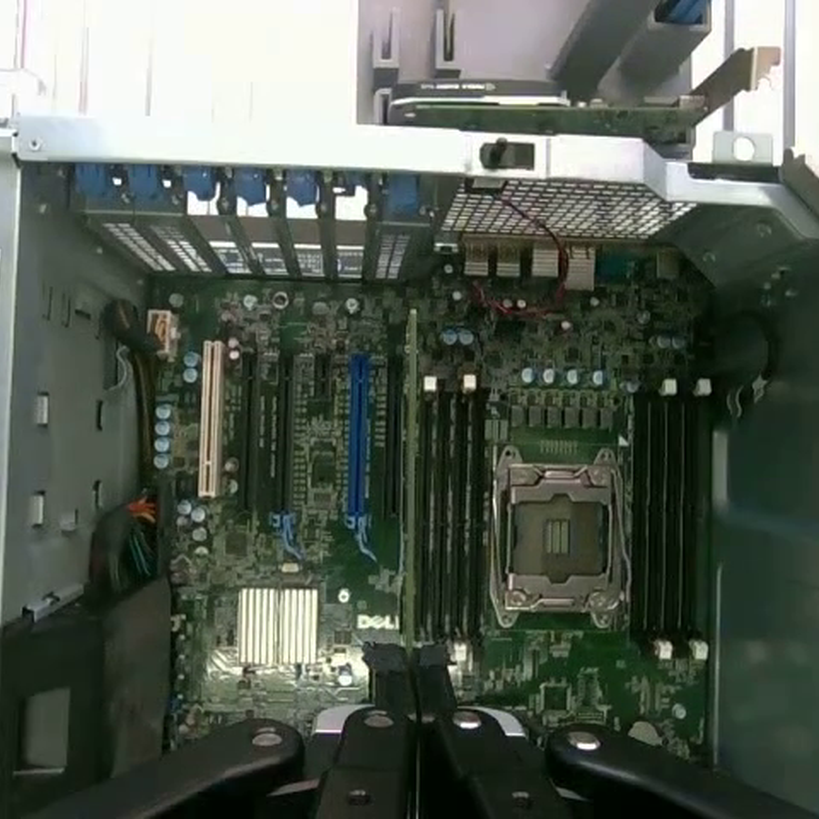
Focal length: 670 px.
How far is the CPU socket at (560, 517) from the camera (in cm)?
38.1
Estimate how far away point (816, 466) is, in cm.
29.9
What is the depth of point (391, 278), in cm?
37.9
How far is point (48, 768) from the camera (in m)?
0.246
